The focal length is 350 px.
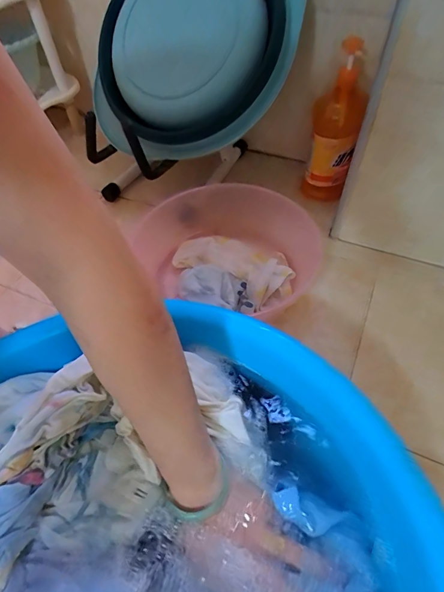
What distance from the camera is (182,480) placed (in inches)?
12.60

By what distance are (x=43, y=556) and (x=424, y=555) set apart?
0.991ft

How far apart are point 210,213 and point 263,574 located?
570mm

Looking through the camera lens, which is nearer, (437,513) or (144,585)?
(437,513)

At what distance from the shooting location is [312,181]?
2.370ft

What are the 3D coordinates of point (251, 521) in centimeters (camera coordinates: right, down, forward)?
(2.7, 20.2, 31.3)

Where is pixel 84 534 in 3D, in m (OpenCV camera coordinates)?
(-0.118, 0.205, 0.301)

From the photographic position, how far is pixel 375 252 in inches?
25.99

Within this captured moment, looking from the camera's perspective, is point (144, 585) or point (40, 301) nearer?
point (144, 585)

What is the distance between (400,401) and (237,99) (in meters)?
0.53

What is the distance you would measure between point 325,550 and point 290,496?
0.159ft

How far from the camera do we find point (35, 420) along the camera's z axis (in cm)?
30.6

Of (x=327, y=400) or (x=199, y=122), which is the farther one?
(x=199, y=122)

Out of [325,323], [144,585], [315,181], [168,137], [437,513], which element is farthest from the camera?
[315,181]

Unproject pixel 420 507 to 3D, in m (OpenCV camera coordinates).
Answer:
(0.152, 0.161, 0.267)

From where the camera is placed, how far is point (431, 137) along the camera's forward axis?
0.48m

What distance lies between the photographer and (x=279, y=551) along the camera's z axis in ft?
0.98

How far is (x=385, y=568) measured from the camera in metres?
0.28

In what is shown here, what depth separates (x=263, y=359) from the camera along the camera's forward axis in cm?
36.7

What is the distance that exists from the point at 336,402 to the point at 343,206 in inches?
16.27

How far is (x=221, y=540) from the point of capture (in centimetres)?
30.0

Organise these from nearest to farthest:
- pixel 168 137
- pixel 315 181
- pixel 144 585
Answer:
pixel 144 585
pixel 168 137
pixel 315 181

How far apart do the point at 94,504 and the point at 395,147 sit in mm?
616
